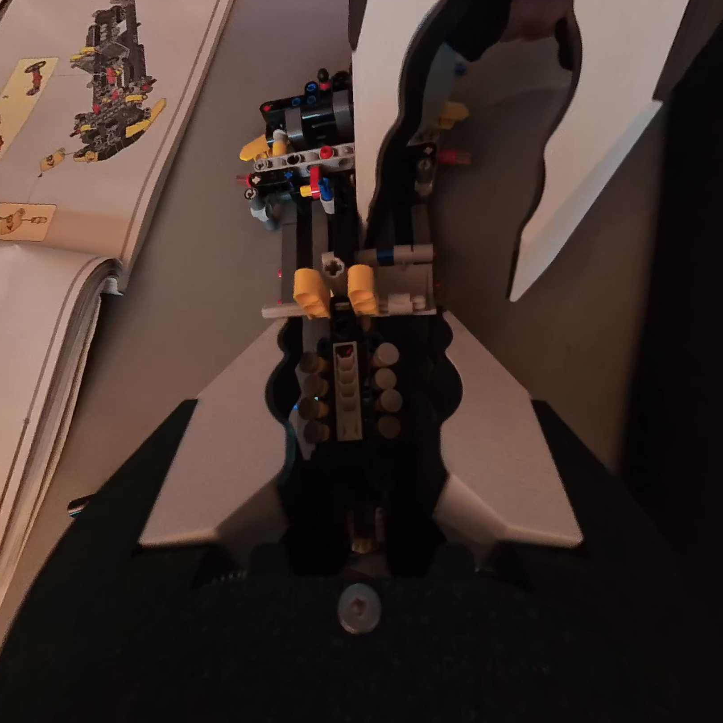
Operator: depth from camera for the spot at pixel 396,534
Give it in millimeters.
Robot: 117 mm
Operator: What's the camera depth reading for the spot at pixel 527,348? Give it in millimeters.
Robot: 154 mm
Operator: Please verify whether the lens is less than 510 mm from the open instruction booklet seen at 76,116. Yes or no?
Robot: Yes
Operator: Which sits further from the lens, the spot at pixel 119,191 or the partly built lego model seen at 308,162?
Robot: The spot at pixel 119,191
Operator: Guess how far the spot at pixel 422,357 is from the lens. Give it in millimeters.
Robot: 134 mm
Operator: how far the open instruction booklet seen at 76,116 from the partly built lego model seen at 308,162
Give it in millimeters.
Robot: 192 mm
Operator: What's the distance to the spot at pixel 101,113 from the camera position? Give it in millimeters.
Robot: 235 mm
